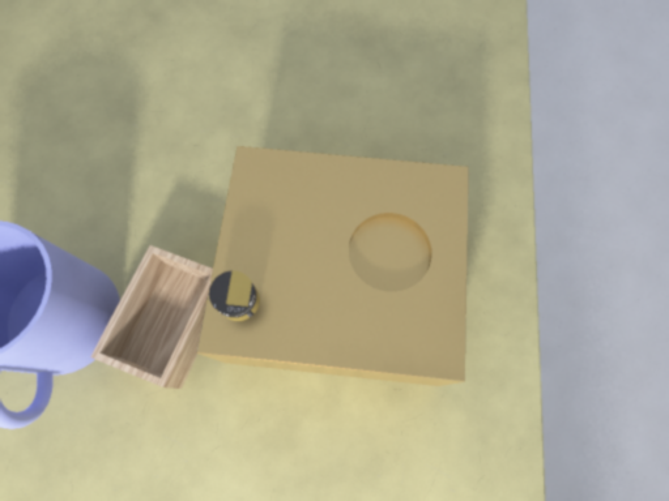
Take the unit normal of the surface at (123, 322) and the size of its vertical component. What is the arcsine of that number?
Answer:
Approximately 1°.
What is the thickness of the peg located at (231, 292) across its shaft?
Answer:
Approximately 1.0 inches.
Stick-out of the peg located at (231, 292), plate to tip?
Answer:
Approximately 0.9 inches.
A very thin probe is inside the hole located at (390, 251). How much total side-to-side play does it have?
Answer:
Approximately 2.2 inches.
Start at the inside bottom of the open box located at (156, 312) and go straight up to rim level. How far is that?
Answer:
Approximately 1.3 inches.
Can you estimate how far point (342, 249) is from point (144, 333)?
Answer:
Approximately 7.0 inches.
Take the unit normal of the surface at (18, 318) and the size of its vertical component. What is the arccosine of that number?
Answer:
Approximately 0°.
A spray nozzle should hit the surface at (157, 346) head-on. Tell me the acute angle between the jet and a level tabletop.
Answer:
Approximately 90°.
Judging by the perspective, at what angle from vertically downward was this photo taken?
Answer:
Approximately 18°.
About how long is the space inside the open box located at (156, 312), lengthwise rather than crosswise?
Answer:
Approximately 3.1 inches.
